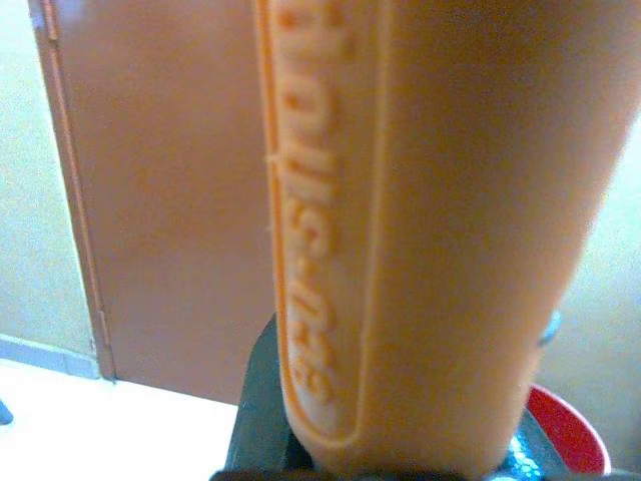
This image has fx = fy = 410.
The surface at (306, 331) vs the surface at (39, 41): is the first one nearer the camera?
=> yes
What is the depth value of the surface at (403, 365)? Tell me briefly.
=> From the viewpoint of this photo, the surface at (403, 365) is 57 mm away.
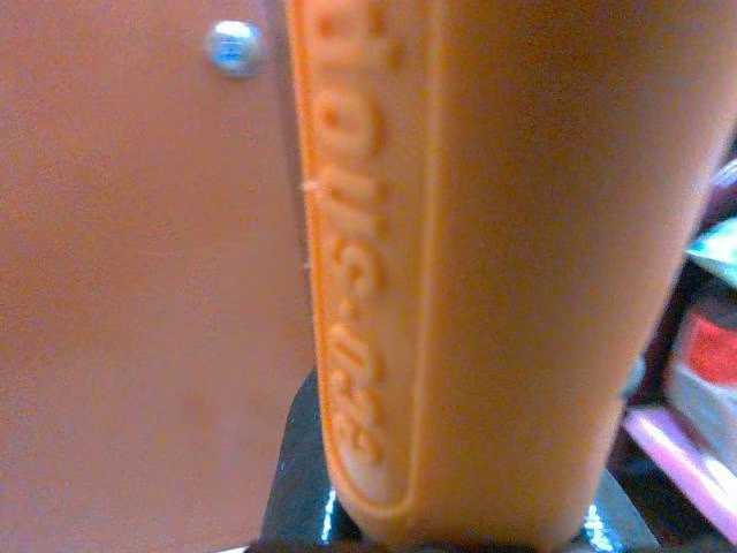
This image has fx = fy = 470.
The surface at (527, 425) vs the surface at (272, 95): is the first one nearer the camera?
=> yes
What is the depth value of the surface at (473, 217)? Tell me briefly.
=> From the viewpoint of this photo, the surface at (473, 217) is 49 mm away.
